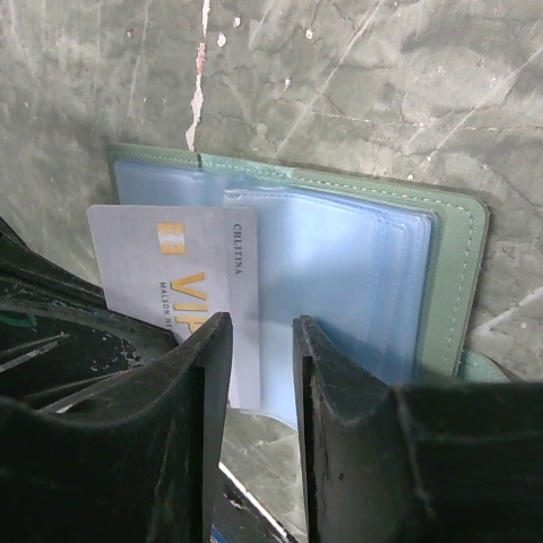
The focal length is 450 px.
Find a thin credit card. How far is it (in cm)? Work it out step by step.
Pixel: (177, 265)
Edge pixels: (109, 308), (258, 305)
Size in pixels = √((258 - 109)² + (308 - 305)²) = 149 px
True size ≈ 5.2 cm
Distance = focal length × true size / size in pixels = 450 × 5.2 / 149 = 15.7 cm
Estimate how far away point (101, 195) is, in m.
0.232
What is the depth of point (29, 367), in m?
0.157
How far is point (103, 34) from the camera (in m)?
0.186
